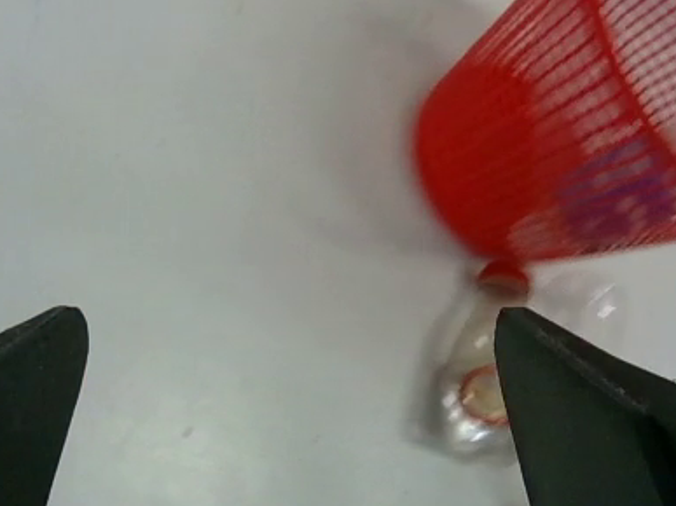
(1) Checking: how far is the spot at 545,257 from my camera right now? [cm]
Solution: About 51.6 cm.
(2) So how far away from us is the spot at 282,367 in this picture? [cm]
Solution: About 44.4 cm.
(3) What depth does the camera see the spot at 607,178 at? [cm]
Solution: About 39.5 cm.
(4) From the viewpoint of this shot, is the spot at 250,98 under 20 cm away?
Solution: Nope.
